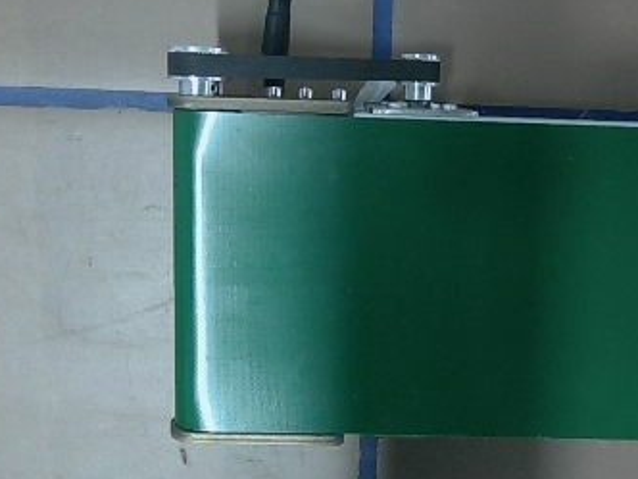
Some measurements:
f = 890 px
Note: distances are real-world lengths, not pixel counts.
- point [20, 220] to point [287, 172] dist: 0.166 metres.
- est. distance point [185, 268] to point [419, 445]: 0.181 metres.
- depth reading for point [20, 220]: 0.482 metres.
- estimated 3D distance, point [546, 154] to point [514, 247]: 0.044 metres.
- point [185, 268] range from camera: 0.411 metres.
